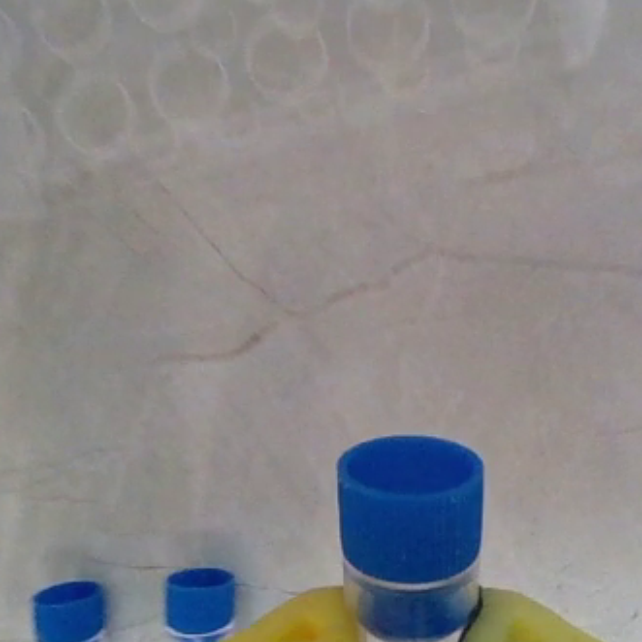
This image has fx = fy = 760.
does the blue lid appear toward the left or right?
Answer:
left
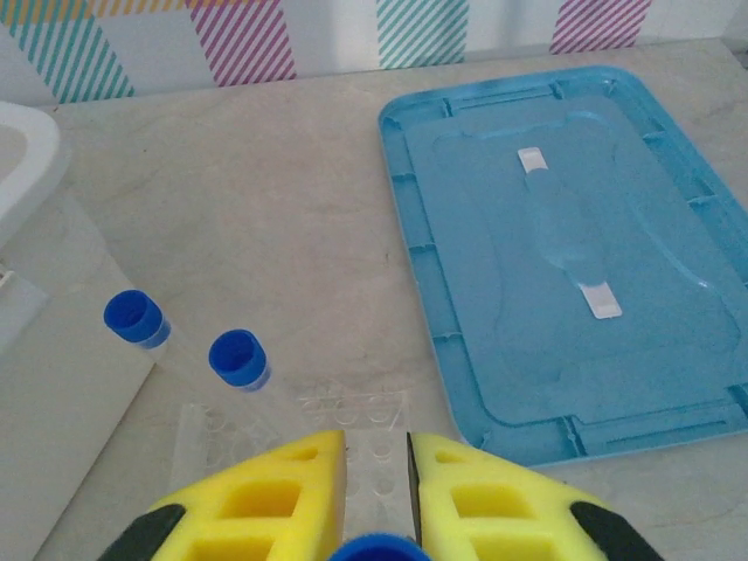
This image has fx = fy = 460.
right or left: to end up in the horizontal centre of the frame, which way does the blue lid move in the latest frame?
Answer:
right
